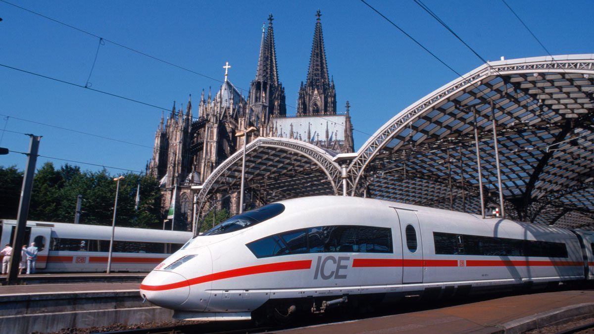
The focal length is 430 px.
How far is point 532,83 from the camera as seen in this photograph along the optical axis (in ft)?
91.8

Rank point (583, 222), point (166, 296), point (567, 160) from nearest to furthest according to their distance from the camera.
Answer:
point (166, 296) → point (567, 160) → point (583, 222)

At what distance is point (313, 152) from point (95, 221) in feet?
99.7

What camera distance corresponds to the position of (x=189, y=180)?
258ft

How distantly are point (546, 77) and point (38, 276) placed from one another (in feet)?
97.9

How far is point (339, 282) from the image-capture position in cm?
1063

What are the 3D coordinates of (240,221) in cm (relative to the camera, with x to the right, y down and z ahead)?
(-138, 135, 1046)

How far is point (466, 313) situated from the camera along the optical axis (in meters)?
11.4

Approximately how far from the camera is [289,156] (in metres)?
44.5

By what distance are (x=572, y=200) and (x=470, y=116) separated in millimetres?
33671

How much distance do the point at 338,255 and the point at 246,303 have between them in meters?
2.69

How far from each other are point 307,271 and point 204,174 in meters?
66.9

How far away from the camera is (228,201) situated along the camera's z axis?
7650cm

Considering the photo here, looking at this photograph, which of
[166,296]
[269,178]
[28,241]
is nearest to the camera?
[166,296]

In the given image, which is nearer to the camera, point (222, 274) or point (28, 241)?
point (222, 274)

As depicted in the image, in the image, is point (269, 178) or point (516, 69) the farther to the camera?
point (269, 178)

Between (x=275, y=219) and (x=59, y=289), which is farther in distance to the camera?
(x=59, y=289)

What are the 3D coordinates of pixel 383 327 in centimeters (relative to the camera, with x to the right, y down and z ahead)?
(191, 353, 938)

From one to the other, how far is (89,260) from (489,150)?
34.9 metres

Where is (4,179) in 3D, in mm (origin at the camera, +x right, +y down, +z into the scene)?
(-31251, 1374, 45469)

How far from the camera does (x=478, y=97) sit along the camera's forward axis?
30.4 m

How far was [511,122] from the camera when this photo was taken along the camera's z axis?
34.5 m

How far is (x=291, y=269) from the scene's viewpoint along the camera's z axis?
991 centimetres
